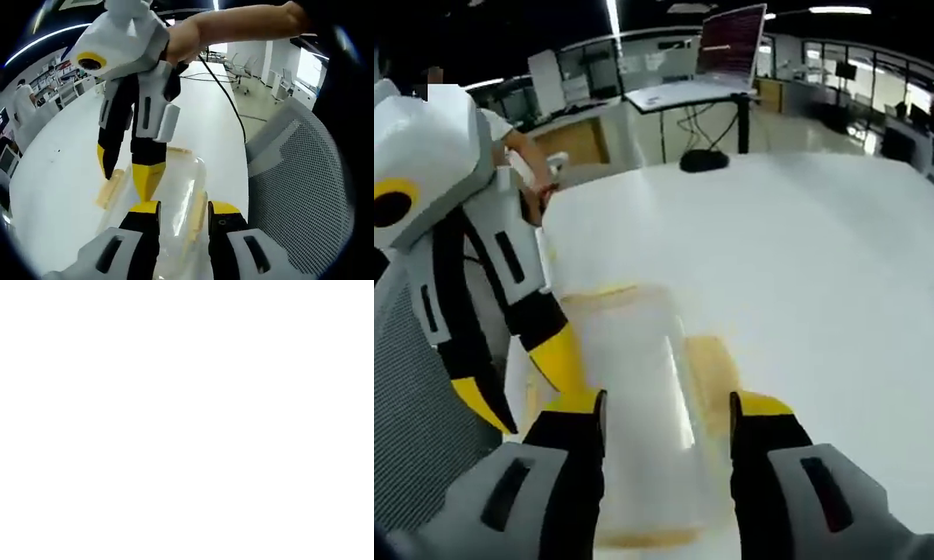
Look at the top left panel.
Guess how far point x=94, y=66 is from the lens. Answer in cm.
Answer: 6.3 cm, roughly.
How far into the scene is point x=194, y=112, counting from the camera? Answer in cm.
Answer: Roughly 39.8 cm.
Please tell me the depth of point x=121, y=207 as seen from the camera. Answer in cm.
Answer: It's roughly 18.0 cm from the lens.
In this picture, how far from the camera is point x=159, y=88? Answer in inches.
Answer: It's 3.4 in away.
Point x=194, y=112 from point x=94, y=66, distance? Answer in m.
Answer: It comes to 0.353 m.
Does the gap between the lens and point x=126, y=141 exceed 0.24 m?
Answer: Yes
